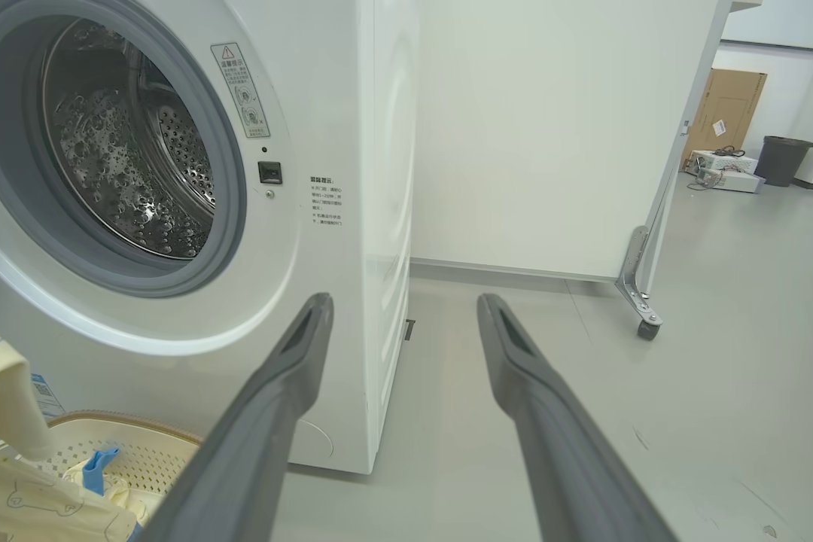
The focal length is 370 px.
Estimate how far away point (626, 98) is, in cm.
76.7
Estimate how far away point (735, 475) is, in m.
0.568
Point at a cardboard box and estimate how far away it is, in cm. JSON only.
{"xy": [723, 113], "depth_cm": 223.9}
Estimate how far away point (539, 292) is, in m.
1.066
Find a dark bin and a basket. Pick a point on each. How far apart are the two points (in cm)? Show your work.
Dark bin: pixel (783, 157), depth ≈ 207.7 cm
Basket: pixel (156, 452), depth ≈ 48.7 cm
Difference in the image plane ≈ 285.2 cm
Depth difference = 207.7 − 48.7 = 159.0 cm
Total distance = √(difference in the image plane² + depth difference²) = √(285.2² + 159.0²) = 326.5 cm
